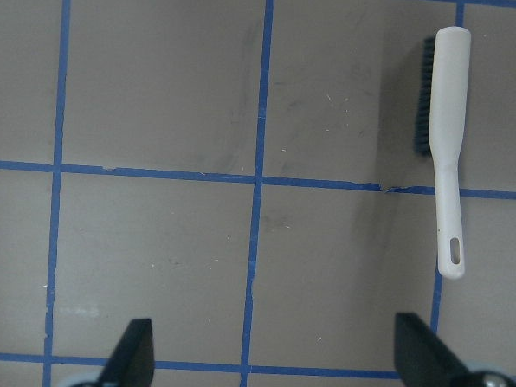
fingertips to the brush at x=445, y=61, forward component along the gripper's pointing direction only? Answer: 30.2cm
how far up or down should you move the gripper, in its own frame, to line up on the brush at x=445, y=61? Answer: Up by 15.8cm
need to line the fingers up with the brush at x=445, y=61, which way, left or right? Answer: Right
